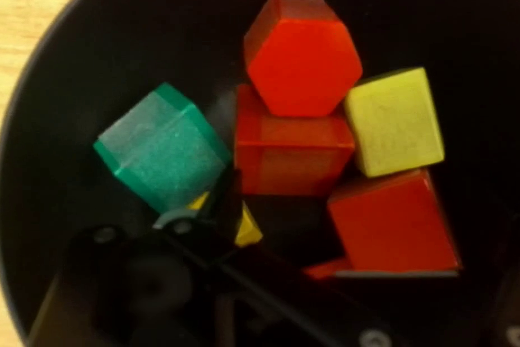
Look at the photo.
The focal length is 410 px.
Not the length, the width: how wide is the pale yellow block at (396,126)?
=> 28 mm.
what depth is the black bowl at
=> 105 mm.
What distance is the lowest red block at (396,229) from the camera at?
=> 148 mm.
